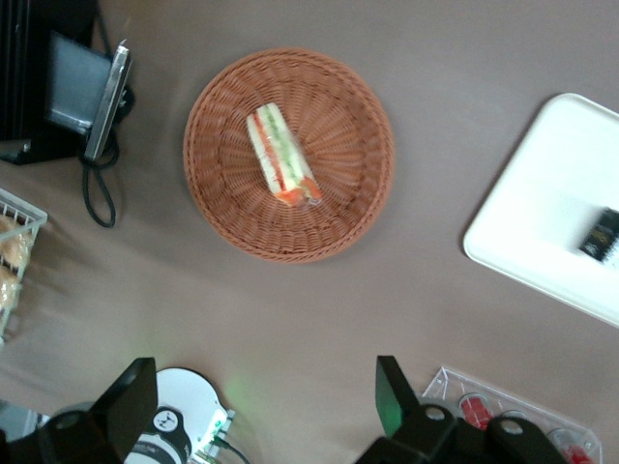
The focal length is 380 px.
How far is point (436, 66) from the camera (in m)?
0.509
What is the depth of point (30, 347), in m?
0.722
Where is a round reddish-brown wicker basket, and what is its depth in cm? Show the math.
Location: (338, 121)
Endpoints: (288, 48), (288, 262)
Span in pixels = 262 - 48 = 214 px
Actual span ≈ 29.0 cm
Depth = focal length * actual span / span in pixels = 380 * 29.0 / 214 = 51.5 cm
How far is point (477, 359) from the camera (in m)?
0.647
